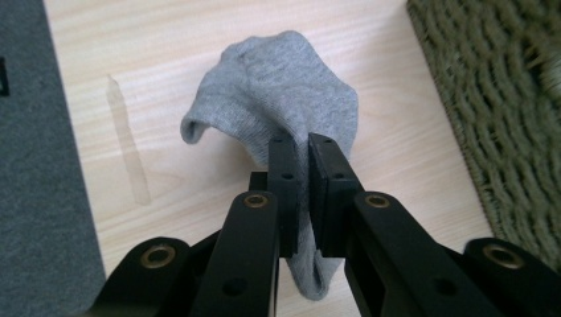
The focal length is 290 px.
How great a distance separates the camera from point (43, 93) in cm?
75.2

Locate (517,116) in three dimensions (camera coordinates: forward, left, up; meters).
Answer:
(0.147, -0.123, 0.022)

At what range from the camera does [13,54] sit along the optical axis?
76.4cm

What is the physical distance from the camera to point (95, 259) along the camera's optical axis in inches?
27.96

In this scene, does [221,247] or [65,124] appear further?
[65,124]

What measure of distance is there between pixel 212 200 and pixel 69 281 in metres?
0.760

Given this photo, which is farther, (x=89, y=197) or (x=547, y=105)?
(x=89, y=197)

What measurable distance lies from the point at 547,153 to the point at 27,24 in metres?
1.100

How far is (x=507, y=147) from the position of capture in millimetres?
157

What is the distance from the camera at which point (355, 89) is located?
0.642 ft

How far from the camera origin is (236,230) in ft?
0.215

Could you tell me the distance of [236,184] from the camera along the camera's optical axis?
0.183m

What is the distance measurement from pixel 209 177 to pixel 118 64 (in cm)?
9.8

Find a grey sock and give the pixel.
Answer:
(285, 99)

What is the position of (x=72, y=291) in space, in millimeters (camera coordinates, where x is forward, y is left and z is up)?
(700, 512, -326)

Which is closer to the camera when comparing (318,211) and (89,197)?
(318,211)

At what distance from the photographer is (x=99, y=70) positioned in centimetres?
18.9

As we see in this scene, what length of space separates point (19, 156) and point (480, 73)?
967mm
